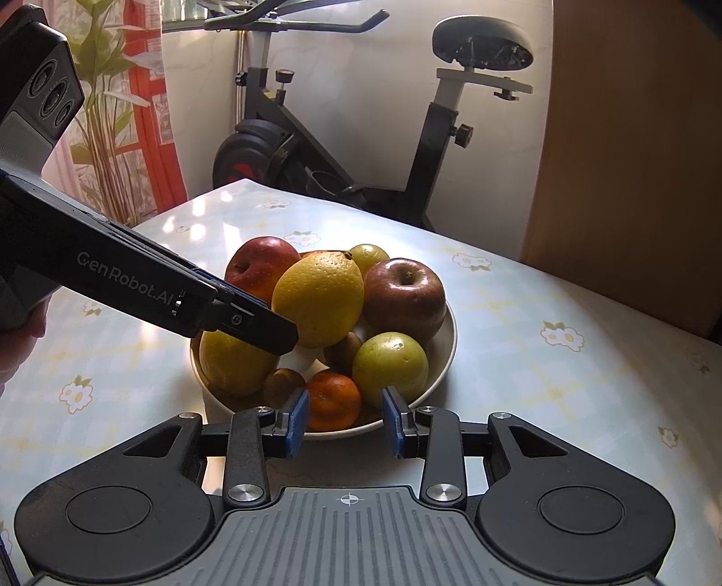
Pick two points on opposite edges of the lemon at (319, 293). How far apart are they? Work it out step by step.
Physical span ~ 5.2 cm
Edge pixels: (296, 262), (348, 331)
Apparent span = sqrt((348 - 296)**2 + (331 - 262)**2) = 86 px
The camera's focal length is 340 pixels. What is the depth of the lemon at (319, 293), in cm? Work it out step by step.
Depth = focal length * physical span / apparent span = 340 * 5.2 / 86 = 20.6 cm
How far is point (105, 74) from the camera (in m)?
0.477
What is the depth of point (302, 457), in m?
0.188
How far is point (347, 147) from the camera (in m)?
1.073
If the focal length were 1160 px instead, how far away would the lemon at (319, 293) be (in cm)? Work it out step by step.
Depth = focal length * physical span / apparent span = 1160 * 5.2 / 86 = 70.1 cm
